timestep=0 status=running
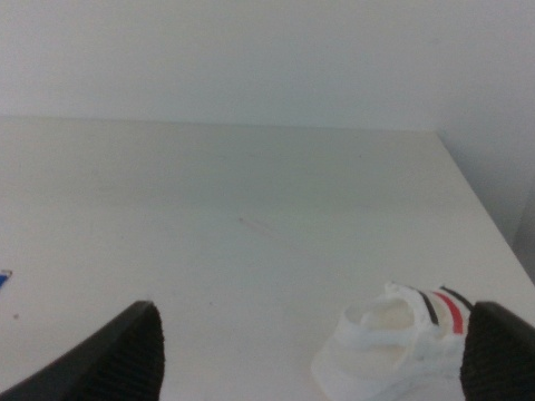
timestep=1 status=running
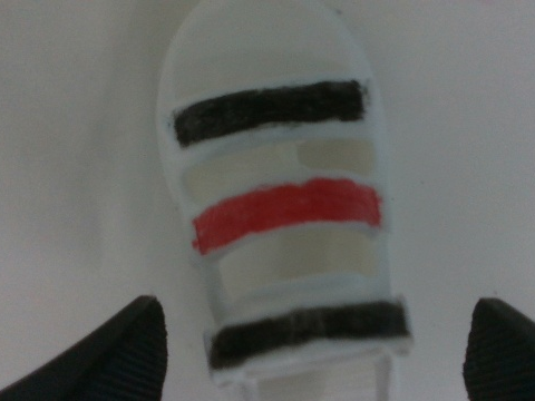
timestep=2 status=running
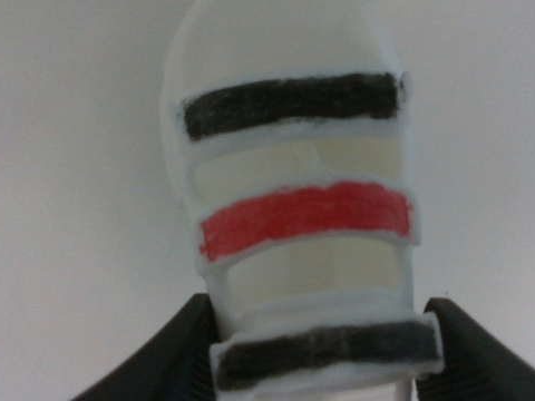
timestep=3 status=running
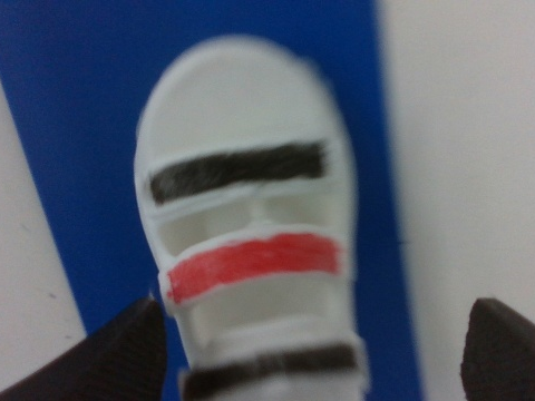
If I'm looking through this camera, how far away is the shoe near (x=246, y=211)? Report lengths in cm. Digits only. 11.3
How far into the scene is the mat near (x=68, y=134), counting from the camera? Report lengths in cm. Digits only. 14.0
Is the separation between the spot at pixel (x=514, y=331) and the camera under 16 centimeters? Yes
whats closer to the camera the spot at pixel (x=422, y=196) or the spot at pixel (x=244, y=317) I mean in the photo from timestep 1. spot at pixel (x=244, y=317)
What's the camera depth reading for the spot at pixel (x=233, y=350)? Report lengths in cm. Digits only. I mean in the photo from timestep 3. 10.3
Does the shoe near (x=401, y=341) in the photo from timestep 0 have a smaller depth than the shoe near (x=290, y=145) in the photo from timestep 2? No
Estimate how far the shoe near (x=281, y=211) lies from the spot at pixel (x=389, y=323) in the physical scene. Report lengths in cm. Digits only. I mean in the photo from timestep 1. 3.0
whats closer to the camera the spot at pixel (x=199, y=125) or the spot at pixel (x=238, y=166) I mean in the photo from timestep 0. spot at pixel (x=238, y=166)
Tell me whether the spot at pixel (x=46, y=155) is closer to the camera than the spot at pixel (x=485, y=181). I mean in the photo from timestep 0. Yes
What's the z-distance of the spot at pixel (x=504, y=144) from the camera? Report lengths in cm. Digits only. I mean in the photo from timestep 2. 16.8
